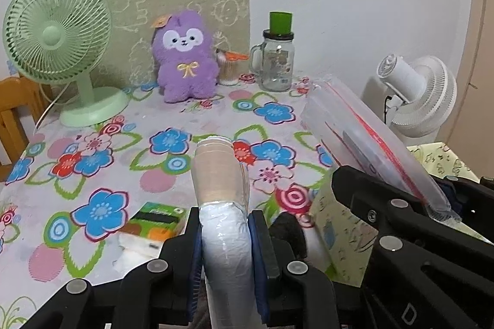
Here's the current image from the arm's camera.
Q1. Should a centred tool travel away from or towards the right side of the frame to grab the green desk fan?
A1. Away from.

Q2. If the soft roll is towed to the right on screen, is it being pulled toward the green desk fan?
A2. No.

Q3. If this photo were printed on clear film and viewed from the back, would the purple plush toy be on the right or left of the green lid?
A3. Right.

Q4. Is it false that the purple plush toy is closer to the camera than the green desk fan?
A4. Yes.

